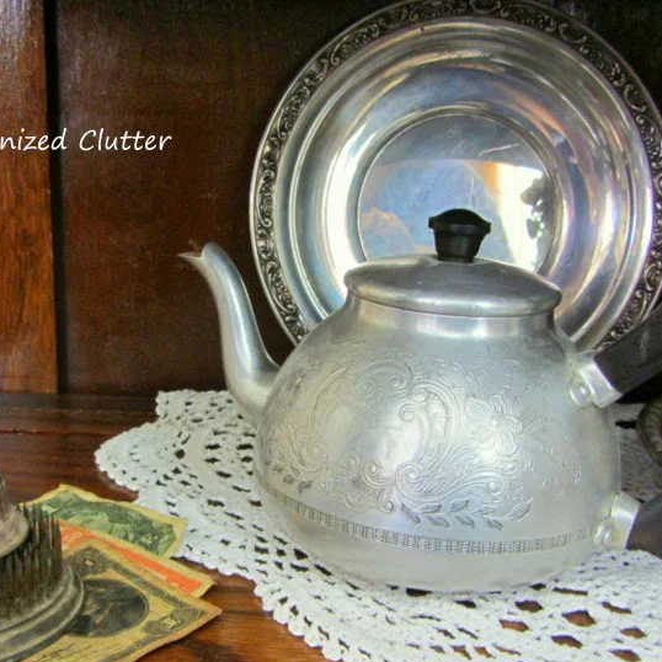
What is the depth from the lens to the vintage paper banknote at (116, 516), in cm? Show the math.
Edge pixels: (34, 499), (179, 545)
Physical span across the line of sight ≈ 9.7 cm
Span in pixels = √((179 - 34)² + (545 - 499)²) = 152 px
Focal length ≈ 900 px
Distance = focal length × physical span / span in pixels = 900 × 9.7 / 152 = 57.4 cm
